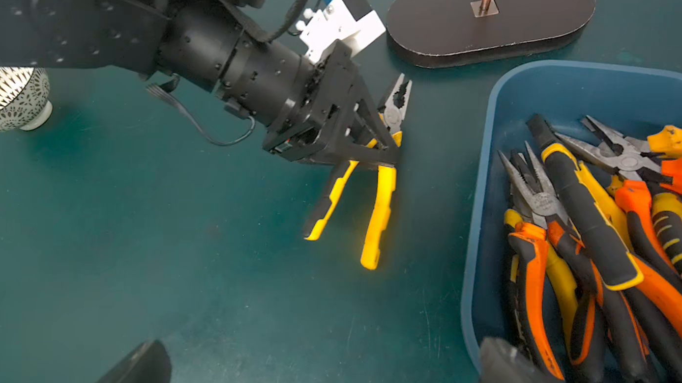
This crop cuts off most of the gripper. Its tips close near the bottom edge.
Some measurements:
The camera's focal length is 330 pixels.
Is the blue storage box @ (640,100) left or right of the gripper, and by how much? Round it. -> It's 26 centimetres right.
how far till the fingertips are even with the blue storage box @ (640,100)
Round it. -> I'd say 21 centimetres.
